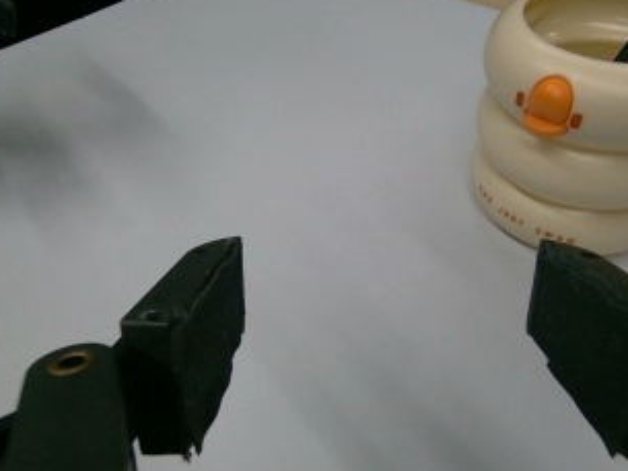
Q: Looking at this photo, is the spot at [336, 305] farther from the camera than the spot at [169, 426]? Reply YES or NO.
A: YES.
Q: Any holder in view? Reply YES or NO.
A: YES.
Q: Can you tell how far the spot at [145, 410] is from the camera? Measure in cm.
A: 7
